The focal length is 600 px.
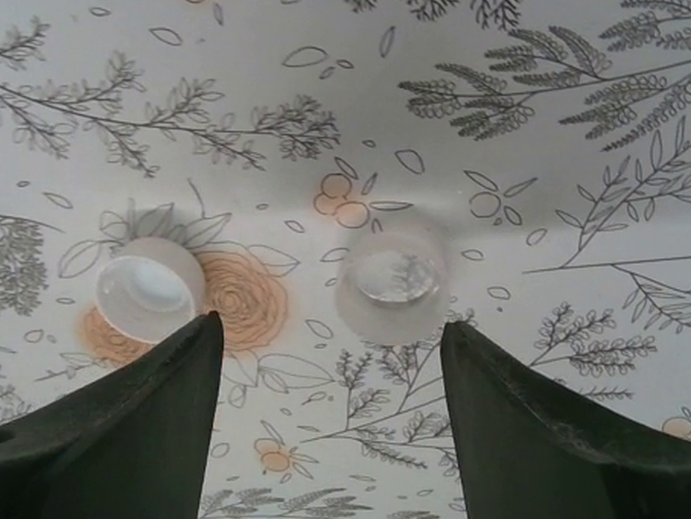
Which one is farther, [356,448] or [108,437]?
[356,448]

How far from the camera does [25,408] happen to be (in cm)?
22.6

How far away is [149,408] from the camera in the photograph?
0.09 meters

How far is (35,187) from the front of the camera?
17.7 cm

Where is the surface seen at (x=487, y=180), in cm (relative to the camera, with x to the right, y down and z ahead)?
(3.8, -2.1, 16.2)

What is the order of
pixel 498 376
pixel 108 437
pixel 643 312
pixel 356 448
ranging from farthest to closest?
pixel 356 448, pixel 643 312, pixel 498 376, pixel 108 437

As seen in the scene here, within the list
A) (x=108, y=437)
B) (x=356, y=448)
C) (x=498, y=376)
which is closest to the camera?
(x=108, y=437)

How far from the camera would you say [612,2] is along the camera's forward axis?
137 mm

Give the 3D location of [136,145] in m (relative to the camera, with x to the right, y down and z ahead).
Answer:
(-0.059, -0.032, 0.167)

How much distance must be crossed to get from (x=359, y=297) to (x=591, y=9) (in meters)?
0.10

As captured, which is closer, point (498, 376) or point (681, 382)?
point (498, 376)

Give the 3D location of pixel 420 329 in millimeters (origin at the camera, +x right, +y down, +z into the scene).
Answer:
(23, 22, 188)

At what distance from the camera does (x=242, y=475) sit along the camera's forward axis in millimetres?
232

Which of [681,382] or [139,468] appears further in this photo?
[681,382]

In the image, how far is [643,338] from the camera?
0.597 ft

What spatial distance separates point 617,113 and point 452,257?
5.8 centimetres

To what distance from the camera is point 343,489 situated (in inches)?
9.02

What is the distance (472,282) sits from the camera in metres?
0.18

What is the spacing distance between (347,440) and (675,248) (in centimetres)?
12.4

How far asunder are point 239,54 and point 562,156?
88 millimetres

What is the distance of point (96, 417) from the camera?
0.08m

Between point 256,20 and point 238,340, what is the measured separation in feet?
0.33

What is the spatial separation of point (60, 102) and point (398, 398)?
13.8 centimetres
